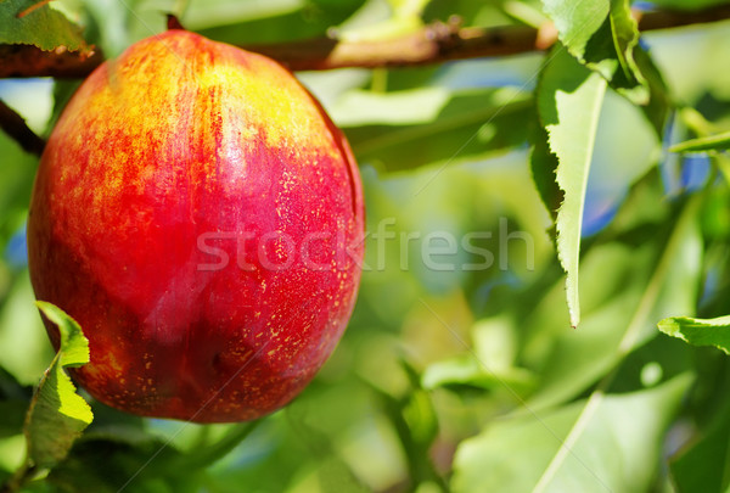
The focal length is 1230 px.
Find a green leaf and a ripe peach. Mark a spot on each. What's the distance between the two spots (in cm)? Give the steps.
Green leaf: at (572, 151), depth ≈ 24.0 cm
Ripe peach: at (196, 231), depth ≈ 22.0 cm
Difference across the image ≈ 7.2 cm
Depth difference = 24.0 - 22.0 = 2.0 cm
Straight-line distance = sqrt(difference across the image^2 + depth difference^2) = sqrt(7.2^2 + 2.0^2) = 7.5 cm
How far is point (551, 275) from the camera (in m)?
0.323
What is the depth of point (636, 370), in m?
0.293
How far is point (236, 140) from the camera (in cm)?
22.4
